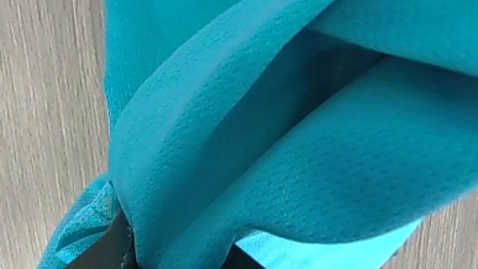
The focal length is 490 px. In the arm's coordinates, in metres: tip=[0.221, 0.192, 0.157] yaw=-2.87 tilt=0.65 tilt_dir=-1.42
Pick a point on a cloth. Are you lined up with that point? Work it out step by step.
Cloth: pixel (311, 95)
Spot straight below the gripper: (165, 210)
Gap right in the image ≈ 0.030 m
Gap up in the image ≈ 0.039 m
Image right, in the arm's axes = (cos(yaw), sin(yaw)) = (cos(-2.87), sin(-2.87)) = (-0.963, -0.268)
Image up, in the arm's axes = (-sin(yaw), cos(yaw)) = (0.268, -0.963)
Move = gap right × image right + gap up × image up = 0.030 × (-0.963, -0.268) + 0.039 × (0.268, -0.963) = (-0.018, -0.046) m
New position = tip + move = (0.221, 0.192) + (-0.018, -0.046) = (0.203, 0.146) m
Distance to move = √((-0.018)² + (-0.046)²) = 0.049 m
Lined up (within 0.02 m)? 0.049 ≥ 0.02, so no
